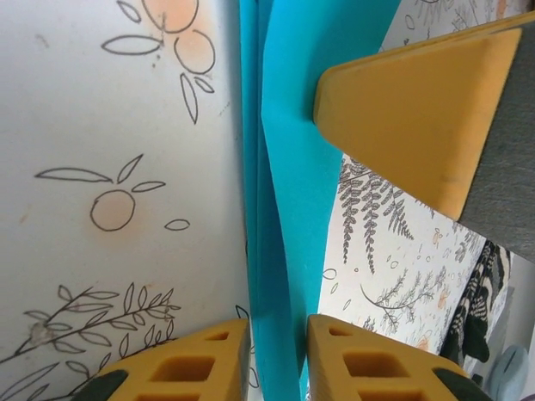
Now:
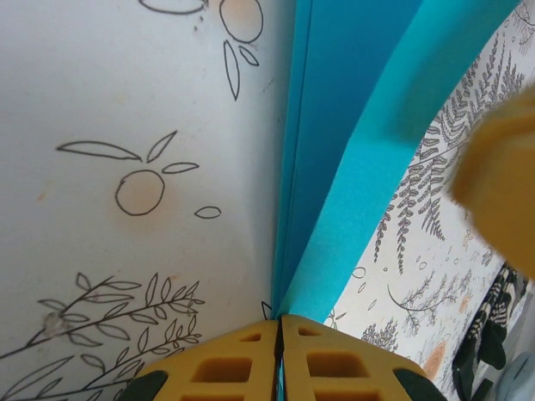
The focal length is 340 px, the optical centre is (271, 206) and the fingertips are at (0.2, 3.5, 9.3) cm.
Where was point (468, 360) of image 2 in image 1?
[452, 355]
